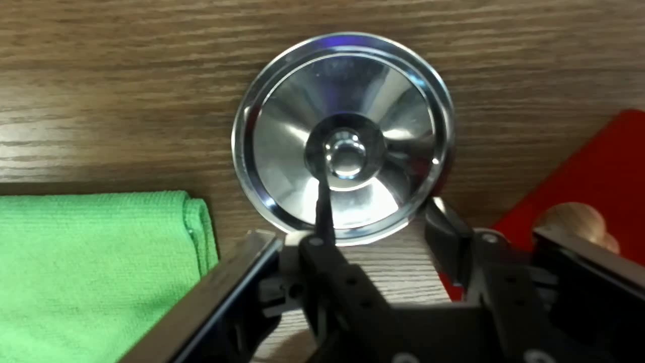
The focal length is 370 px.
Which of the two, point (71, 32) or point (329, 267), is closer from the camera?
point (329, 267)

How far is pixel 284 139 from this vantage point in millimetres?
162

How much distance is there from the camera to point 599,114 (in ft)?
0.536

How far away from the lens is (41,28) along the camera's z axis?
0.478ft

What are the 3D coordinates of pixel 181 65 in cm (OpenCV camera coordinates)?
(-5.9, -4.8, 15.2)

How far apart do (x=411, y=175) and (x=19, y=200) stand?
176mm

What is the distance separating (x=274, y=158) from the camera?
0.544 ft

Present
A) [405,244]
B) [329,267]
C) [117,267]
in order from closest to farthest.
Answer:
[329,267]
[405,244]
[117,267]

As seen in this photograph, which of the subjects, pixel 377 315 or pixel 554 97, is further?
pixel 554 97

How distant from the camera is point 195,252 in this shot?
0.577ft

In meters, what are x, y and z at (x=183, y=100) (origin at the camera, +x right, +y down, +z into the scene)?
(-0.060, -0.035, 0.158)

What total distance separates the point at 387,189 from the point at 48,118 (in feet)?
0.499

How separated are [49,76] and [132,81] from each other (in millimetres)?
34

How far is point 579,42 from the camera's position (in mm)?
151

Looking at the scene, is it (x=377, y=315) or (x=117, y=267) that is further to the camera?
(x=117, y=267)

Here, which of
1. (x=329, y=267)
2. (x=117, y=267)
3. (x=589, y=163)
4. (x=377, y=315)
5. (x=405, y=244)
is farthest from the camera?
(x=117, y=267)

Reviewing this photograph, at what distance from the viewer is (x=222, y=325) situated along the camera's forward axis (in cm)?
8.7

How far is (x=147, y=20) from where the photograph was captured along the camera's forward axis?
0.145 meters

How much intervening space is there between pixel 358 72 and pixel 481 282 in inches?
3.67

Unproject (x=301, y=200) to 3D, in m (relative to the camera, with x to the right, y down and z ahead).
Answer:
(-0.011, 0.009, 0.173)

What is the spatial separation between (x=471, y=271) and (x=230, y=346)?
67 mm

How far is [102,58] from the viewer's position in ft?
0.493
